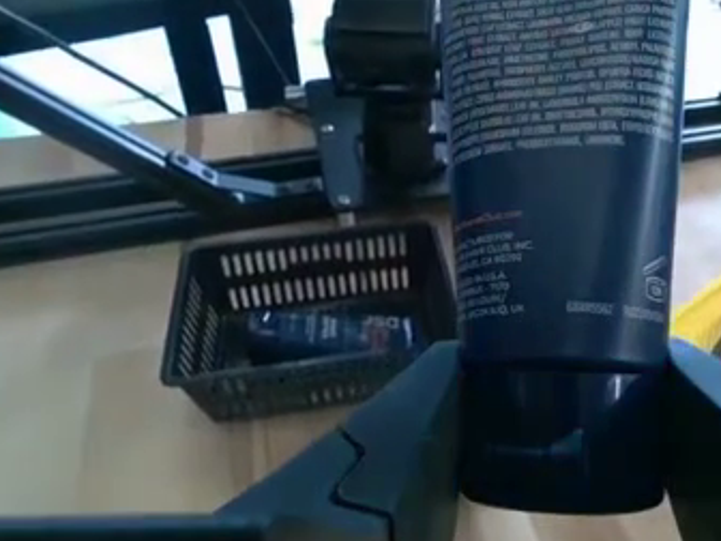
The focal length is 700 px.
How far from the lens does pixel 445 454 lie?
82 mm

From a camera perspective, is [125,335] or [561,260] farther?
[125,335]

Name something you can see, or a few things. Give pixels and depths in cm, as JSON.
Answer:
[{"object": "dark navy tube", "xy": [565, 181], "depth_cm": 9.3}]

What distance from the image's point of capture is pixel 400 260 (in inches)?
18.15

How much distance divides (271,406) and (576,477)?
1.076 ft

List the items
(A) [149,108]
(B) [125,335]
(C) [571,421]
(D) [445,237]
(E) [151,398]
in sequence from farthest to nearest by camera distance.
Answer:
(A) [149,108]
(D) [445,237]
(B) [125,335]
(E) [151,398]
(C) [571,421]

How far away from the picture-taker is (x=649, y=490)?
88 mm

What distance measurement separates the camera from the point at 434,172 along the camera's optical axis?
54.3cm

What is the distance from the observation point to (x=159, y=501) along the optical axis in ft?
1.251

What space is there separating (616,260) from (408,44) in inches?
15.83

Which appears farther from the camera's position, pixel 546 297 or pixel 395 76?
pixel 395 76

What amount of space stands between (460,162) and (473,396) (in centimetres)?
3.6

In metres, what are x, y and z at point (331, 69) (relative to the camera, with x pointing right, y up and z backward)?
(-0.018, 0.140, -0.491)

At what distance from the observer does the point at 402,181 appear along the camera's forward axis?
1.764 ft

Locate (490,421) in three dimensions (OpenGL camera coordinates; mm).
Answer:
(18, -20, -93)

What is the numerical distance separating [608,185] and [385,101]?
1.435 feet

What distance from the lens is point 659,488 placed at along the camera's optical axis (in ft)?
0.296

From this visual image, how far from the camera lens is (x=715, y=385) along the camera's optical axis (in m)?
0.078
